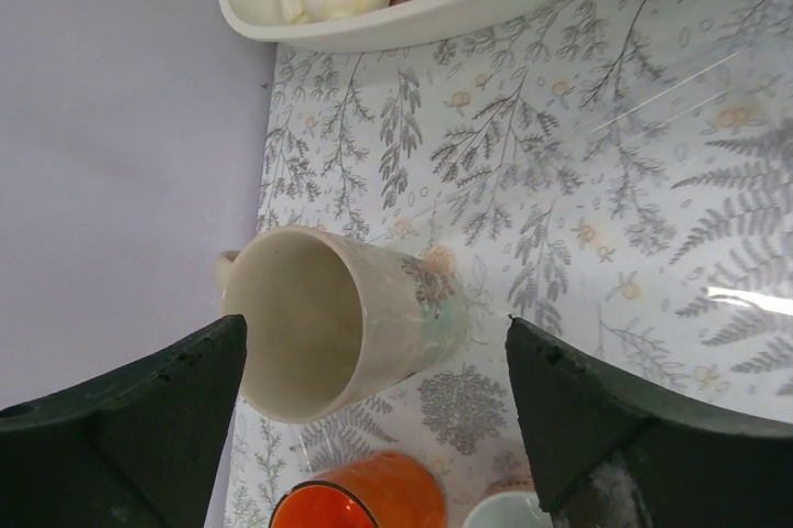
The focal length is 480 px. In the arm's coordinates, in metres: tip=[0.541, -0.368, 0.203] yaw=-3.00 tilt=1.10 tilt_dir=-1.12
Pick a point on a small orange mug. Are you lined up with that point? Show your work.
Small orange mug: pixel (376, 494)
Spot straight below the gripper: (524, 331)
Gap right in the image ~ -0.071 m
Gap up in the image ~ -0.094 m
Image right, in the arm's axes = (cos(yaw), sin(yaw)) = (cos(-3.00), sin(-3.00)) = (-0.990, -0.141)
Image up, in the arm's axes = (-sin(yaw), cos(yaw)) = (0.141, -0.990)
Move = gap right * image right + gap up * image up = -0.071 * (-0.990, -0.141) + (-0.094) * (0.141, -0.990) = (0.057, 0.103) m
Goal = tip + move = (0.541, -0.368) + (0.057, 0.103) = (0.598, -0.265) m
Length of the move = sqrt(0.057**2 + 0.103**2) = 0.118 m
Lined up (within 0.02 m)? 0.118 >= 0.02, so no
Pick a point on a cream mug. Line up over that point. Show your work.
Cream mug: pixel (337, 352)
Spot straight below the gripper: (524, 331)
Gap right in the image ~ -0.089 m
Gap up in the image ~ -0.013 m
Image right, in the arm's axes = (cos(yaw), sin(yaw)) = (cos(-3.00), sin(-3.00)) = (-0.990, -0.141)
Image up, in the arm's axes = (-sin(yaw), cos(yaw)) = (0.141, -0.990)
Move = gap right * image right + gap up * image up = -0.089 * (-0.990, -0.141) + (-0.013) * (0.141, -0.990) = (0.086, 0.025) m
Goal = tip + move = (0.541, -0.368) + (0.086, 0.025) = (0.627, -0.343) m
Length of the move = sqrt(0.086**2 + 0.025**2) = 0.090 m
Lined up before moving (within 0.02 m)? 0.090 >= 0.02, so no
